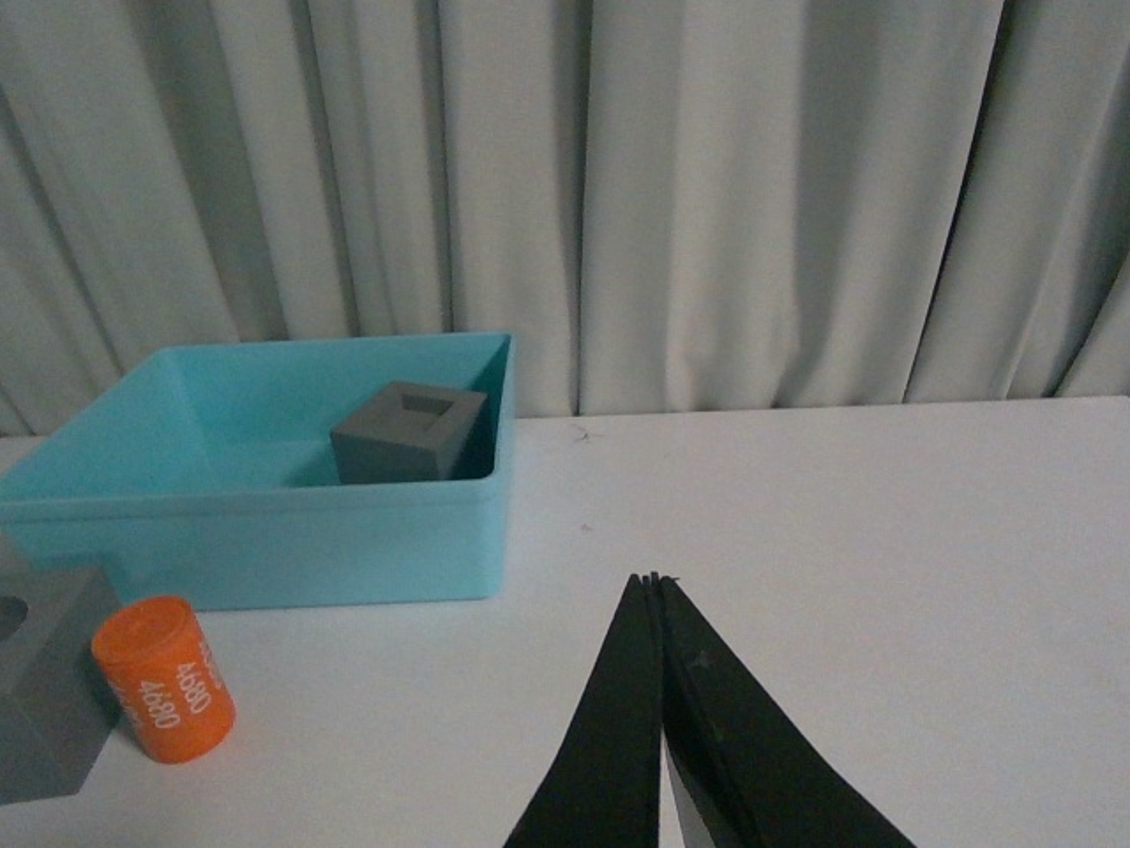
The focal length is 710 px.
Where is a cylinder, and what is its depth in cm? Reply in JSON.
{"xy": [161, 682], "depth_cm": 34.9}
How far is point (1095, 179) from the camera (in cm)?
57.7
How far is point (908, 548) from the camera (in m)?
0.520
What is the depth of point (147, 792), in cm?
36.7
